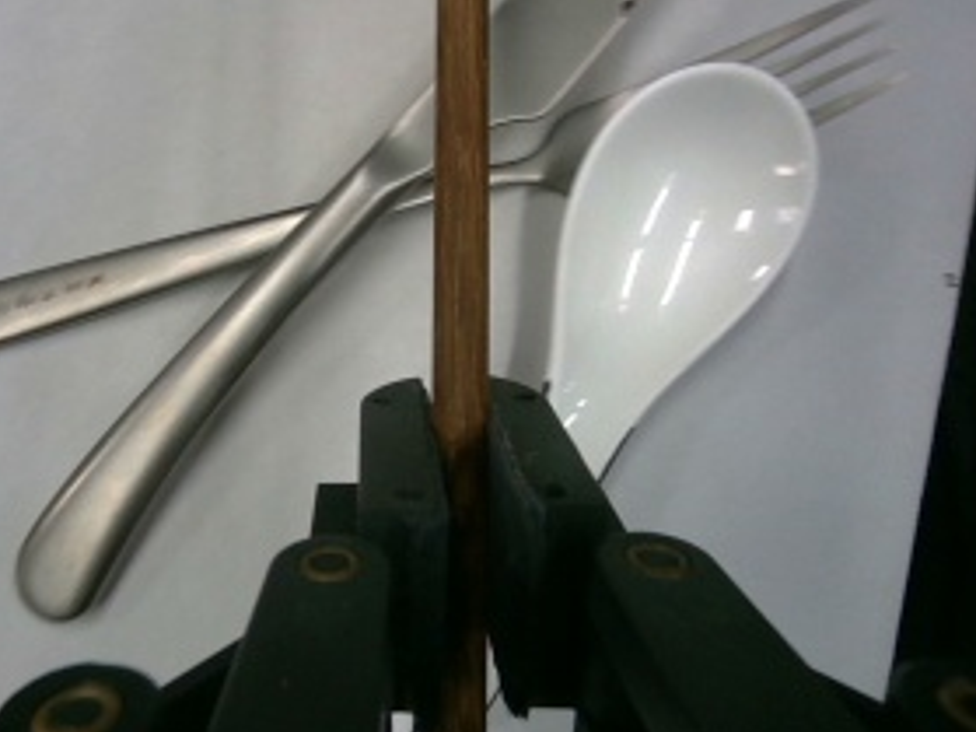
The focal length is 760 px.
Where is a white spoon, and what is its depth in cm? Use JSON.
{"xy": [697, 180], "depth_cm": 14.2}
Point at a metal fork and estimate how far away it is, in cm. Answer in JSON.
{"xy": [12, 309], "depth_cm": 15.6}
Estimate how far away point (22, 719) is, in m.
0.055
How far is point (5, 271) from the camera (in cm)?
15.9
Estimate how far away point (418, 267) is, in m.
0.158
